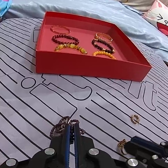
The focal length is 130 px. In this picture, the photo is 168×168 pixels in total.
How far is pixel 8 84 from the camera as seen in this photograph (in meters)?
0.181

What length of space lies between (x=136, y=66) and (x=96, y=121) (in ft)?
0.457

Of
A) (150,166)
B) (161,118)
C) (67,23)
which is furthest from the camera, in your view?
(67,23)

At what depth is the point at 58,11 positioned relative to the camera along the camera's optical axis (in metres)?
0.459

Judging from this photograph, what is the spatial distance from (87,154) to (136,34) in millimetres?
650

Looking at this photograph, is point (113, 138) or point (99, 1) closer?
point (113, 138)

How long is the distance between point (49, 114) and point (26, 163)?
109 mm

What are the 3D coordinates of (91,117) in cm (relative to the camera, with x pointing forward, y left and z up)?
(18.7, -1.2, -5.1)

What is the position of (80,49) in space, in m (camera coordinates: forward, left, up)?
(0.298, 0.008, 0.084)

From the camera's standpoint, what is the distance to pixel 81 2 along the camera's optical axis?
0.605m

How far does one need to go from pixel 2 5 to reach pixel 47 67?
1.350 ft

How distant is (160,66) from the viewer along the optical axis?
15.91 inches

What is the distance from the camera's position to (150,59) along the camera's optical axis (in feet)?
1.345

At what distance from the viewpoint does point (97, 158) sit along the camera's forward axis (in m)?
0.069

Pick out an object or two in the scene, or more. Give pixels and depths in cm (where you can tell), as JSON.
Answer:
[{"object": "blue pillow", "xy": [82, 4], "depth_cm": 57.6}, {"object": "dark purple bead bracelet", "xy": [60, 127]}, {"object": "red tray", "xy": [88, 65], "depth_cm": 22.0}]

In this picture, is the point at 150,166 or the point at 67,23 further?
the point at 67,23

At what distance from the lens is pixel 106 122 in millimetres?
189

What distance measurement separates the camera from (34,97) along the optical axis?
0.590ft
